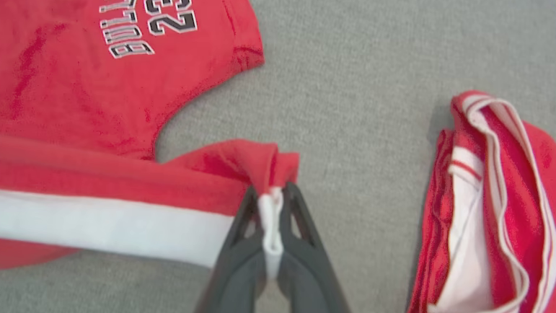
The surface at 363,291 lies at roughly 8.2 in from the camera.
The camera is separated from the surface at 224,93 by 9.1 in.
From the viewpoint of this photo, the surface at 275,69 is 9.5 in away.
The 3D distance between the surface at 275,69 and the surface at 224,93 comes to 1.5 in.
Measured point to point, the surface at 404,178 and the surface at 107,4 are 9.1 in apart.
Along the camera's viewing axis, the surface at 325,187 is 8.7 in out.
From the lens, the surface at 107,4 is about 9.6 in away.
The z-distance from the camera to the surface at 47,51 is 8.7 in.
